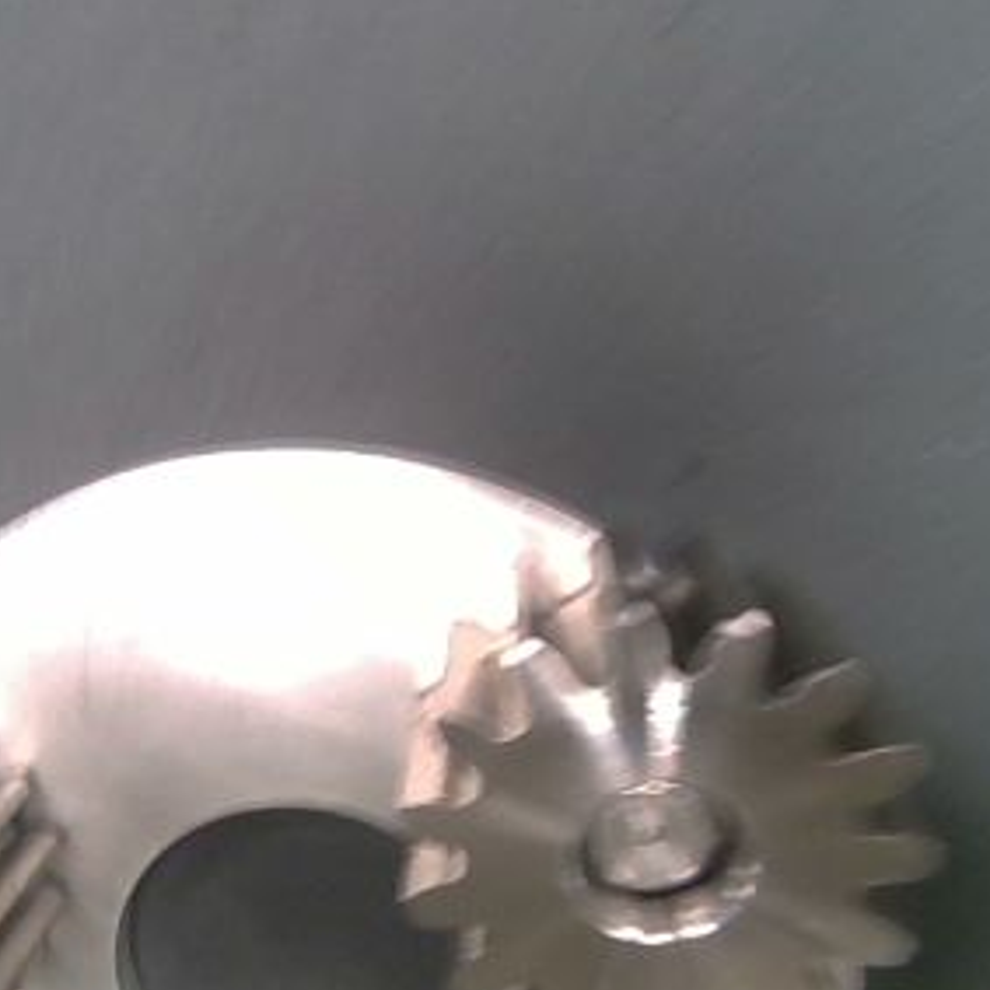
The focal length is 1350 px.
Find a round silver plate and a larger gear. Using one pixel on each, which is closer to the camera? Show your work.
Round silver plate: pixel (204, 641), depth ≈ 16.0 cm
Larger gear: pixel (638, 827), depth ≈ 12.9 cm
Depths: 12.9 < 16.0
Closer: larger gear
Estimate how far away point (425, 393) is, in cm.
15.3
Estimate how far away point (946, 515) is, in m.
0.152
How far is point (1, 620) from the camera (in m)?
0.162
